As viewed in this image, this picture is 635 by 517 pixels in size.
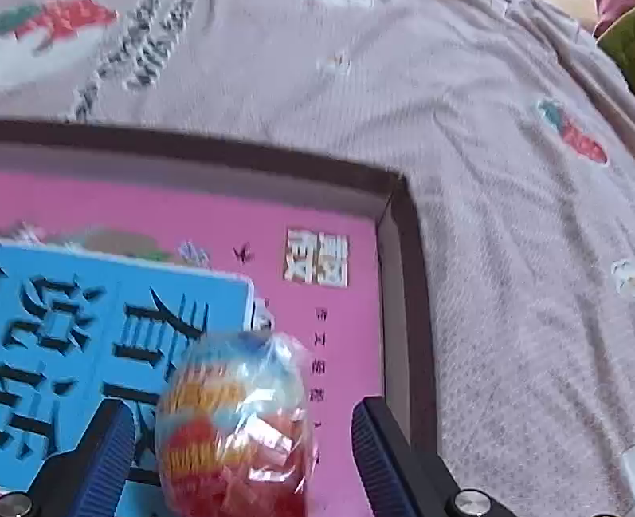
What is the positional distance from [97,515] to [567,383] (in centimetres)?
22.1

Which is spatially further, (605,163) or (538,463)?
(605,163)

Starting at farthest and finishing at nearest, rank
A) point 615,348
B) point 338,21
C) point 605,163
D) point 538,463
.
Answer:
point 338,21 > point 605,163 > point 615,348 > point 538,463

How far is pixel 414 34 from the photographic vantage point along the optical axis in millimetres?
413

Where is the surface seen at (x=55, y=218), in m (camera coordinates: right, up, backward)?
(-0.128, 0.021, -0.216)

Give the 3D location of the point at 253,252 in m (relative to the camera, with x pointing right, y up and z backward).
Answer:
(-0.030, 0.003, -0.227)

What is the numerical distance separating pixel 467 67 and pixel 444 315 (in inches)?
10.31

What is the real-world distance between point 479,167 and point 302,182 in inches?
5.18

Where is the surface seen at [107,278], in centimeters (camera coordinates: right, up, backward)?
(-9.2, -0.8, -20.2)

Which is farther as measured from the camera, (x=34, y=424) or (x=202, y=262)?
(x=202, y=262)

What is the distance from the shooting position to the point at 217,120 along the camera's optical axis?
0.288 meters

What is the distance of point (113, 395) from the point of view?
0.170m

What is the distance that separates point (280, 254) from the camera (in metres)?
0.229

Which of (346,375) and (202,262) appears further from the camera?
(202,262)

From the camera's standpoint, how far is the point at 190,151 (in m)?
0.236

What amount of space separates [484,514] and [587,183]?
1.072 feet

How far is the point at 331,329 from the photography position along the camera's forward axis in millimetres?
209

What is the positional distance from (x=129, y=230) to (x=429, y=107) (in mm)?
228

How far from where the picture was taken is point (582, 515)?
0.574 ft

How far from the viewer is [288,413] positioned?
132mm

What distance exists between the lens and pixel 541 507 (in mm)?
176

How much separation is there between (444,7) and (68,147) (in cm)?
43.1

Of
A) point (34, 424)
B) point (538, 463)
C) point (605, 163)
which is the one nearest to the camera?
point (34, 424)
